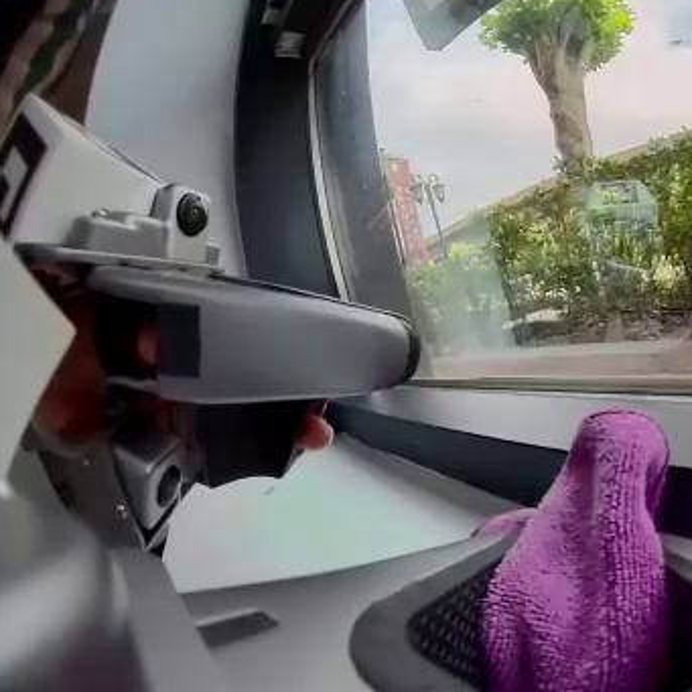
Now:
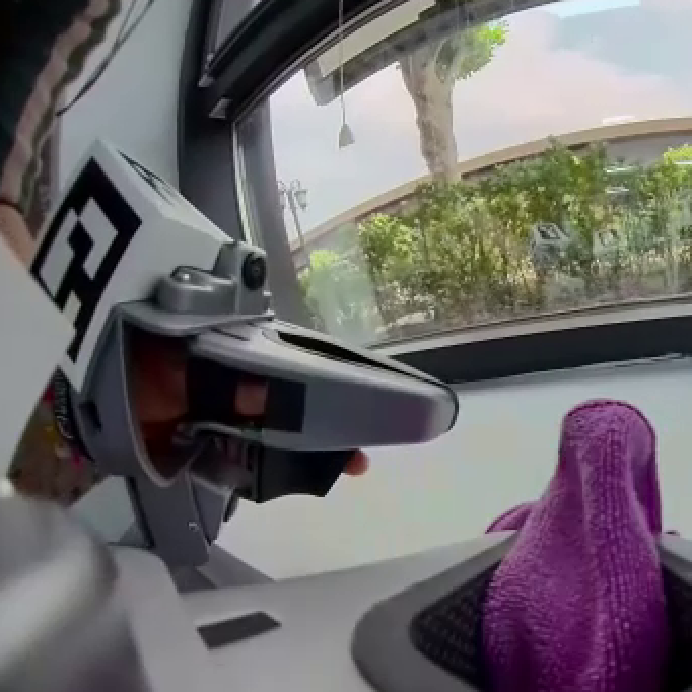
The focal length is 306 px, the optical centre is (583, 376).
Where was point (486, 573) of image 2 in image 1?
on the gripper
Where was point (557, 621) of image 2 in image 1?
on the gripper
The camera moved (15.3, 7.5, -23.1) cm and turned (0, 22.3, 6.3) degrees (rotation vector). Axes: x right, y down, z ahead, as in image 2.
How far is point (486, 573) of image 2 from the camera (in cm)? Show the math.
In image 1: it moves with the camera, so can't triangulate
Depth ≈ 7.5 cm
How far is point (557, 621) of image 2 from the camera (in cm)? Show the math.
In image 1: it moves with the camera, so can't triangulate
Depth ≈ 6.0 cm
